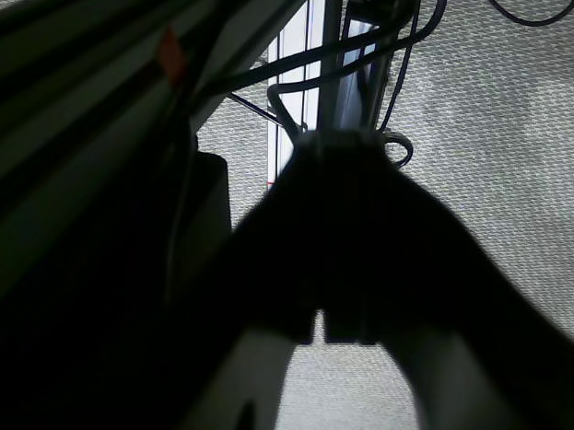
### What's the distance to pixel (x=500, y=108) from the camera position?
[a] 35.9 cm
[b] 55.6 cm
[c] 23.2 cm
b

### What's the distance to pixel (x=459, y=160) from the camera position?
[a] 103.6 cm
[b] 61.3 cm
b

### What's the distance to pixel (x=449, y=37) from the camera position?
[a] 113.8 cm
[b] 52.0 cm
b

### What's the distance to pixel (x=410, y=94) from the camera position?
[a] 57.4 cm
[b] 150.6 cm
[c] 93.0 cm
a

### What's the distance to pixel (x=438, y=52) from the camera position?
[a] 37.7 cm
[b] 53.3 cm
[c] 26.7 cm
b

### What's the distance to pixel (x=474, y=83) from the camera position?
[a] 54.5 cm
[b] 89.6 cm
a

